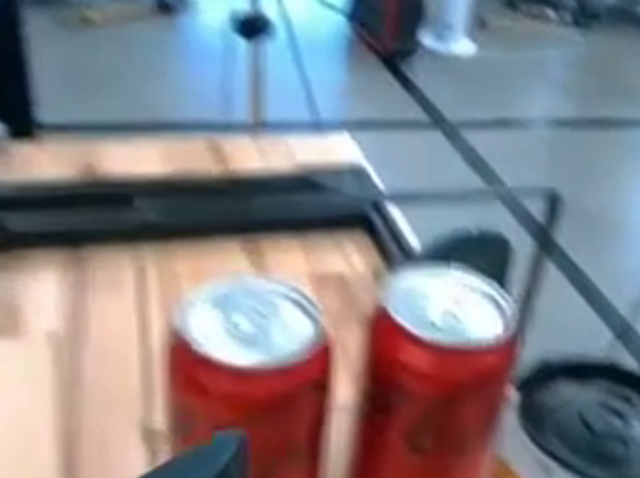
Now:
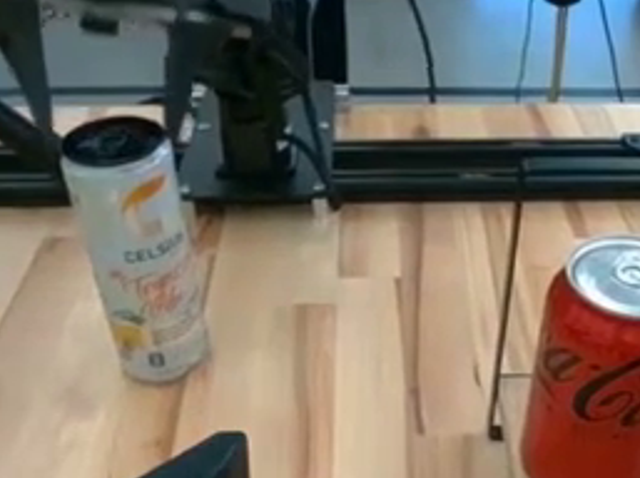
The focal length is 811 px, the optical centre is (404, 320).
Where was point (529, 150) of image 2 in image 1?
[203, 186]
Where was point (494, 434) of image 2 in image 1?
out of view
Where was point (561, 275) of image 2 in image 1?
[176, 328]
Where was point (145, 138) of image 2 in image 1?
out of view
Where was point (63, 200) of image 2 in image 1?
out of view
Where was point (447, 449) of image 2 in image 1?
out of view
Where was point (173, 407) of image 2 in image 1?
out of view
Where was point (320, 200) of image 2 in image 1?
out of view
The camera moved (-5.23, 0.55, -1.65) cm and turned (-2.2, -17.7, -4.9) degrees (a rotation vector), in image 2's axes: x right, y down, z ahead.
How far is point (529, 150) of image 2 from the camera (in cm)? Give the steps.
Same point in image 1: (203, 186)
Lens distortion: small
Corrected for the turn = (203, 186) rotated by (2.2, 17.7, 4.9) degrees = (470, 152)
Shift in x = 470 - 529 = -59 px
Pixels from centre = 470 - 404 = 66 px
Depth = (focal length * move right - pixels from centre * move ahead) / shift = (811 * (-5.23) - 66 * (-1.65)) / (-59) = (-4241.53 - (-108.9)) / (-59) = -4132.63 / (-59) = 70.0 cm
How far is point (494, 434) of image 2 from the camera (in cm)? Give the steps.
Same point in image 1: out of view, so can't triangulate
Estimated depth ≈ 48.0 cm
